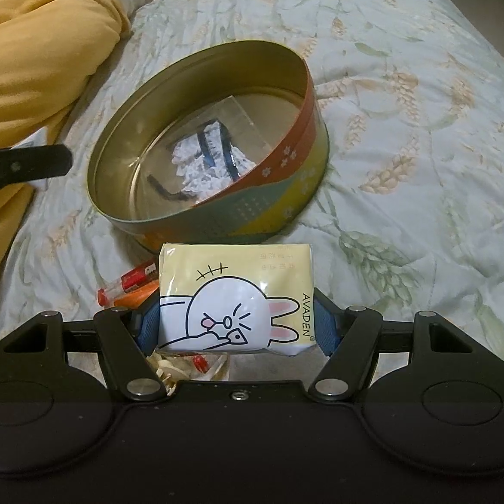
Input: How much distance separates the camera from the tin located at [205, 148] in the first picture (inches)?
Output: 12.1
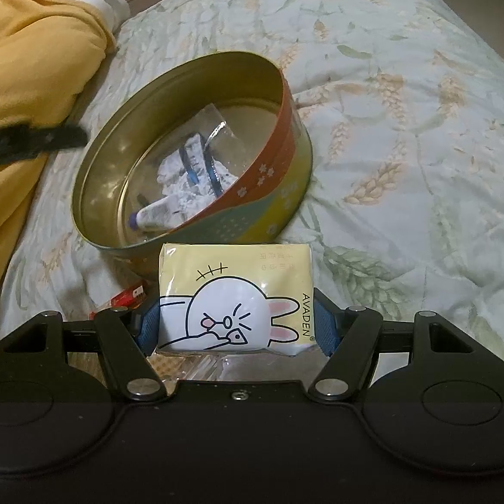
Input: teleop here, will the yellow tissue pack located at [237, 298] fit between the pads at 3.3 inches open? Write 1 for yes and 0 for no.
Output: 1
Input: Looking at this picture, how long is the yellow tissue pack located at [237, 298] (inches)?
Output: 2.4
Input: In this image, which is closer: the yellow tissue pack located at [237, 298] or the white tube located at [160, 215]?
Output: yellow tissue pack
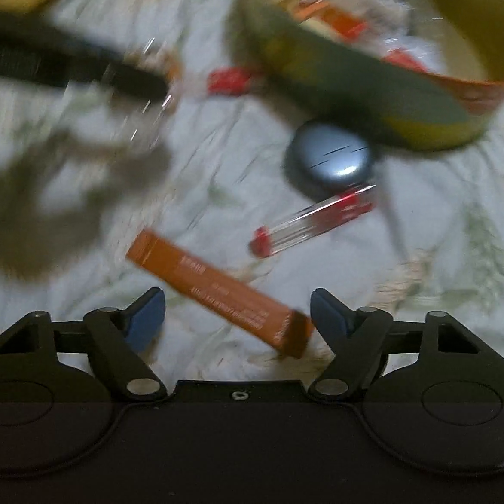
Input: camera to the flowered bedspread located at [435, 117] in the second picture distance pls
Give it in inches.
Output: 8.6
